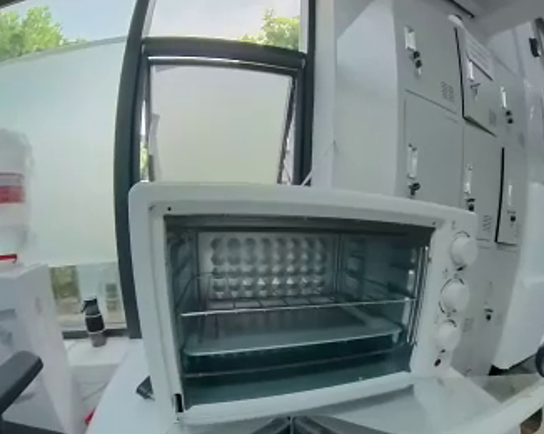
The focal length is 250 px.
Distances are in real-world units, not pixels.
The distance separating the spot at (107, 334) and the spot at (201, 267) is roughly 1.12 metres.
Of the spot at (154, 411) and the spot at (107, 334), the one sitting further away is the spot at (107, 334).
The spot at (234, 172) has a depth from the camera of 1.41 metres.
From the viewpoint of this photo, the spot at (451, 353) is 0.29 metres away.
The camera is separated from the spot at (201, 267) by 0.46 metres.
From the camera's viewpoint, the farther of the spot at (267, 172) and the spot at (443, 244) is the spot at (267, 172).
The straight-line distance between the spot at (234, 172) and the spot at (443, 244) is 1.23 metres.
